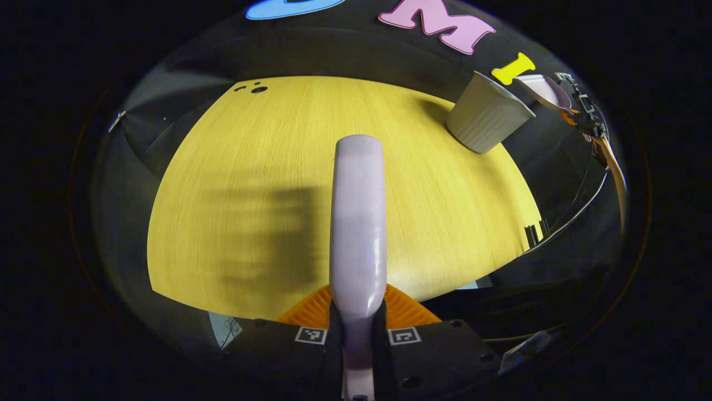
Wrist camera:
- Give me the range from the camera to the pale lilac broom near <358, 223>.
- about 11.1cm
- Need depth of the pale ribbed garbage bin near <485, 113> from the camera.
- about 29.3cm
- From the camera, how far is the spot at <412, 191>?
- about 29.3cm
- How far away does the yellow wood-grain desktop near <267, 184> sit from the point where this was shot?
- about 24.3cm
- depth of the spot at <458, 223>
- about 28.5cm
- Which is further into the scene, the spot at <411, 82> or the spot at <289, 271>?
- the spot at <411, 82>
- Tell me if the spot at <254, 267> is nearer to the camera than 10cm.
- no
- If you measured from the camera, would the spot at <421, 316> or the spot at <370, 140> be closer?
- the spot at <421, 316>
